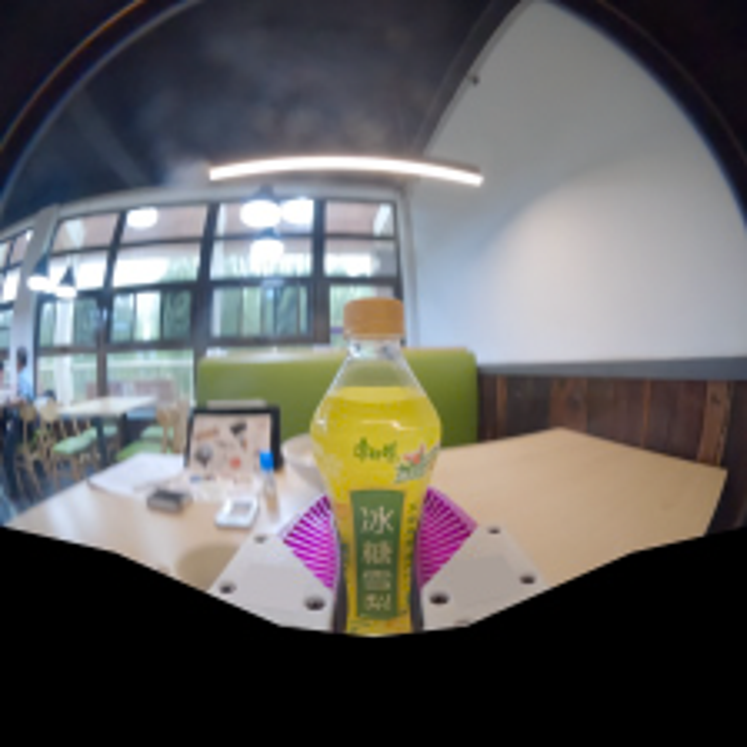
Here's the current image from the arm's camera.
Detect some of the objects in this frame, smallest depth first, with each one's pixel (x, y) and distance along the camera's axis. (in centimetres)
- small dark box: [171, 501], 36.9 cm
- white bowl: [298, 451], 49.9 cm
- black framed picture board: [231, 441], 63.0 cm
- linear ceiling light: [281, 165], 92.6 cm
- green bench seat: [295, 381], 123.8 cm

